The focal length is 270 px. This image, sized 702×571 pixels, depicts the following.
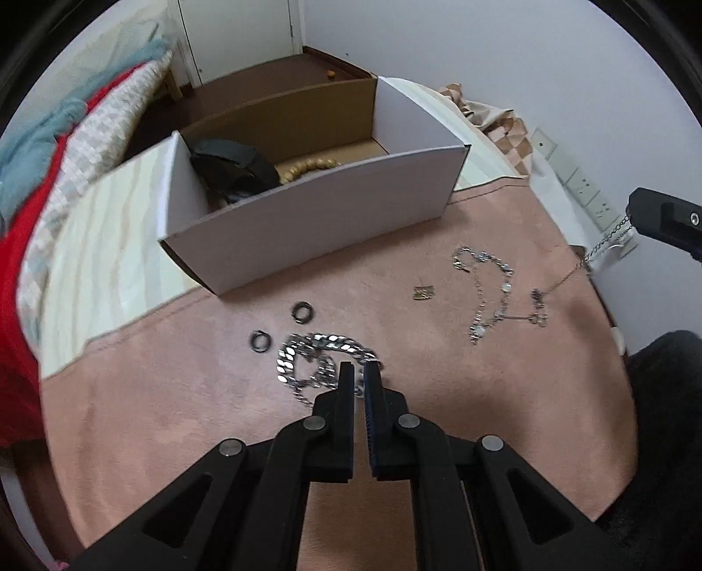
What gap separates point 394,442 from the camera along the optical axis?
7.2 cm

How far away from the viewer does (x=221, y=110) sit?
1106 millimetres

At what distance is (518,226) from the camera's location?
0.199 m

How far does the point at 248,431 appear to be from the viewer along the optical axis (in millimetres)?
136

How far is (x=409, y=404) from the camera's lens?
0.474 feet

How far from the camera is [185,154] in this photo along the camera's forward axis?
156 mm

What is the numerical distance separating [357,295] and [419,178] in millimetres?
83

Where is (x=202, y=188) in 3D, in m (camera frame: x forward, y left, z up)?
(0.185, 0.125, 0.091)

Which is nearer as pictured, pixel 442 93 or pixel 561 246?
pixel 561 246

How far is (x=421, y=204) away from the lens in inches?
6.83

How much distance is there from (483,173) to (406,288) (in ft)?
0.521

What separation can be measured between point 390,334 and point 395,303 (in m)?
0.020

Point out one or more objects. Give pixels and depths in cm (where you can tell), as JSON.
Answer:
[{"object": "black strap", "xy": [233, 165], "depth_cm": 16.3}, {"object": "chunky silver curb chain", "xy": [316, 356]}, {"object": "small gold charm", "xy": [424, 292], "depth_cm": 17.2}, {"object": "pink cloth", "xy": [439, 417]}, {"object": "white cardboard box", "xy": [307, 220], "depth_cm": 14.3}, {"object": "wooden bead bracelet", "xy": [307, 169]}]

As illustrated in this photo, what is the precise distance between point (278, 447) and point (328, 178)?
0.114 m

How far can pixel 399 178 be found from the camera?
0.463 feet

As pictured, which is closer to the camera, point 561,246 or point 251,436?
point 251,436

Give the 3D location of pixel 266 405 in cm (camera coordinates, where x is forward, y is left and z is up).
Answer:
(14.3, 5.0, -6.3)

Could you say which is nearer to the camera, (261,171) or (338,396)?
(338,396)
